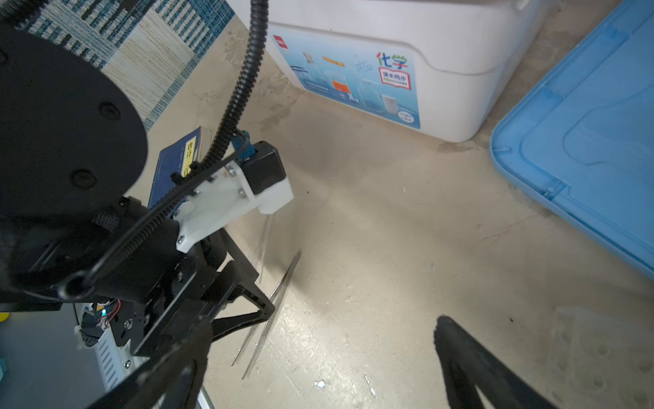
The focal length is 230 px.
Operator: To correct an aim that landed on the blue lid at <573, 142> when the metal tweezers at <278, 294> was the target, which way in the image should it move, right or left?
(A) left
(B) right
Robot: A
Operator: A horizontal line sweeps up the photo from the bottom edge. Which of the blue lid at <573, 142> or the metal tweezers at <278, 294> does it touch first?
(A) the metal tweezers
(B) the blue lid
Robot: A
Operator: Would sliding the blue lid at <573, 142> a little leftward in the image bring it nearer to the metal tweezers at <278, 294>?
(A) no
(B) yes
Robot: B
